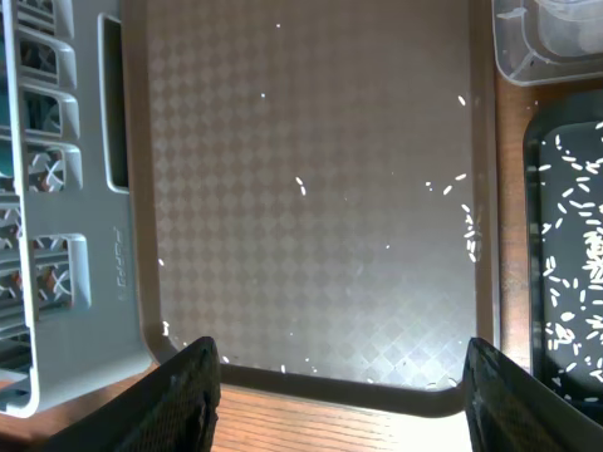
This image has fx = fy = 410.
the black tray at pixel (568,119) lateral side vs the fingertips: Right
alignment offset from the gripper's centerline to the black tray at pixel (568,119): Right: 0.134 metres, up: 0.028 metres
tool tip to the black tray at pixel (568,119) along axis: 0.168 metres
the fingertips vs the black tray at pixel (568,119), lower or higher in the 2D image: Lower
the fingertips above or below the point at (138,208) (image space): Below
